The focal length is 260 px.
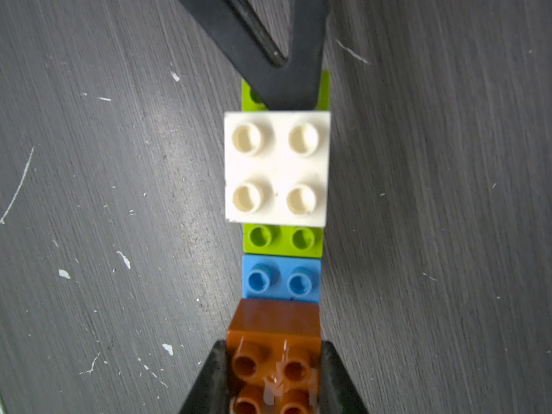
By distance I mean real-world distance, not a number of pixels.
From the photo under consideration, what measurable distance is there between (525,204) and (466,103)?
0.216 ft

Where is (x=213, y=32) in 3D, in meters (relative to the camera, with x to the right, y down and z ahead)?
(-0.018, -0.046, 0.074)

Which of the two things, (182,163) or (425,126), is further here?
(182,163)

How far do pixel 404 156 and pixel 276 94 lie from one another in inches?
4.36

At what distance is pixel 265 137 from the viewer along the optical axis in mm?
79

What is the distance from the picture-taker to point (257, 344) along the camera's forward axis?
8.6 cm

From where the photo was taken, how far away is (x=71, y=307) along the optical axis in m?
0.227

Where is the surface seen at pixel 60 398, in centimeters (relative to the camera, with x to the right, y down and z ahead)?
(-19.4, 16.1, 24.5)

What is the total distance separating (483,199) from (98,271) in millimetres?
279

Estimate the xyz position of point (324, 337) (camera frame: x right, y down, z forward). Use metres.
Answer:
(0.035, 0.087, 0.184)

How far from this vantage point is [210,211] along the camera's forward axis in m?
0.189

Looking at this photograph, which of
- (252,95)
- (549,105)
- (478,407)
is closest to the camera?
(252,95)

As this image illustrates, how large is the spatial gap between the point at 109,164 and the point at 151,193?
3.8 centimetres

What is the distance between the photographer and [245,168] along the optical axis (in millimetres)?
82

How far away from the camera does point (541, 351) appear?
0.156m

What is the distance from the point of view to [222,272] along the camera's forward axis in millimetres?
194

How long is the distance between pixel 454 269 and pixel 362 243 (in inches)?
2.28

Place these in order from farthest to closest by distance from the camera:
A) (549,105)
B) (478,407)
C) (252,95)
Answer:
(478,407)
(549,105)
(252,95)

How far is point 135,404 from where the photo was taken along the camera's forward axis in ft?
0.746

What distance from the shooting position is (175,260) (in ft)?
0.656

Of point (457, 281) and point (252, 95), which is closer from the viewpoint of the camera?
point (252, 95)

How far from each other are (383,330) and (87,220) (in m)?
0.234
